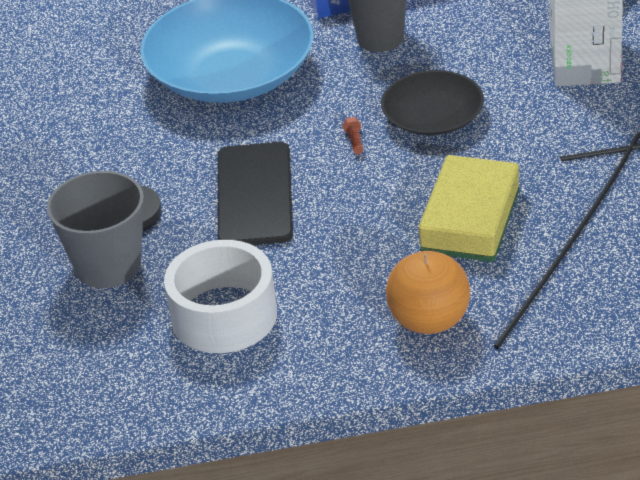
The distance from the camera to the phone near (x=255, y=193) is 1.86 m.
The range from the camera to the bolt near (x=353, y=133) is 1.91 m.
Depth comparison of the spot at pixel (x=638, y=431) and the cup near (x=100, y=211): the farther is the spot at pixel (x=638, y=431).
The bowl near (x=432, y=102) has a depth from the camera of 1.95 m.
